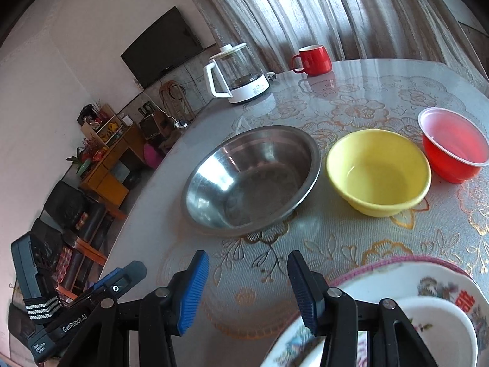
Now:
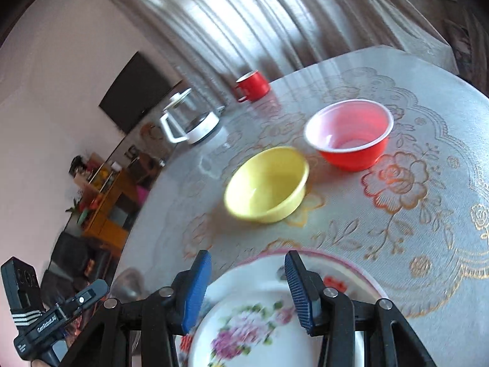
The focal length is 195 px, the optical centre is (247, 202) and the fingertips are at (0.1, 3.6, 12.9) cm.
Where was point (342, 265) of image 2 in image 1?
[471, 277]
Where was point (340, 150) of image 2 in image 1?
[457, 158]
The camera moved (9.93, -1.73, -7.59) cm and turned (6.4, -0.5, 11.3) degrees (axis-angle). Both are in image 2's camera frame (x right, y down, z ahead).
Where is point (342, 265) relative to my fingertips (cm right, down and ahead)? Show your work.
In image 1: (471, 277)
Lens distortion: too large to triangulate
Depth by eye ≈ 12.4 cm
Right of the camera ≈ 6.8 cm
Down from the camera ≈ 4.5 cm
From the fingertips = (right, down, depth) - fingertips = (6.8, 4.5, 12.4) - (0.1, 3.6, 12.9) = (6.7, 0.9, -0.5) cm
Would closing now pinch that exact spot? no
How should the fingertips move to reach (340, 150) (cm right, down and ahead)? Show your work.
In image 1: (457, 158)
Lens distortion: too large to triangulate
Depth by eye ≈ 17.0 cm
Right of the camera ≈ 9.0 cm
Down from the camera ≈ -5.1 cm
From the fingertips = (right, down, depth) - fingertips = (9.0, -5.1, 17.0) - (0.1, 3.6, 12.9) = (8.9, -8.7, 4.1) cm
Would closing now pinch that exact spot? no
